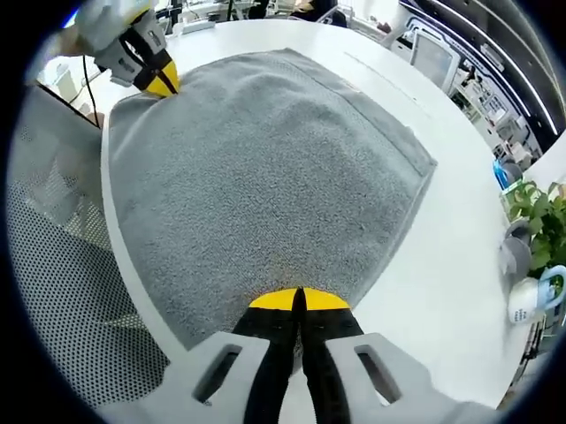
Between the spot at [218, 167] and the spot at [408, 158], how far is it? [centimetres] Approx. 21.7 cm.
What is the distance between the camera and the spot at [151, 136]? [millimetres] Approx. 141 mm.
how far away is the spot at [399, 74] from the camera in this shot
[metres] Approx. 0.412 m.
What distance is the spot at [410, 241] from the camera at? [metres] Approx. 0.154 m.
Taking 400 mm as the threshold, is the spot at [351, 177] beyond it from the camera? No.
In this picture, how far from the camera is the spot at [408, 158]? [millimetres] Approx. 201 mm.
